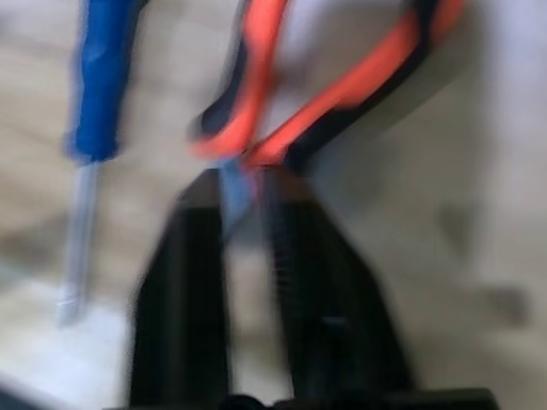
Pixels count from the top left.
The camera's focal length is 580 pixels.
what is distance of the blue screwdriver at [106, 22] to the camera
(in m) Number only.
0.189
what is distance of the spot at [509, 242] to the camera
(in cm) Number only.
19.6
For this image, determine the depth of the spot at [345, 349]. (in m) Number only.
0.085
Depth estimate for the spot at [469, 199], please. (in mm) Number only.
194
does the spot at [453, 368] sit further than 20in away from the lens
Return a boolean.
False
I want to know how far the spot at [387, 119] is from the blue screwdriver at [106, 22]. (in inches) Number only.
4.0
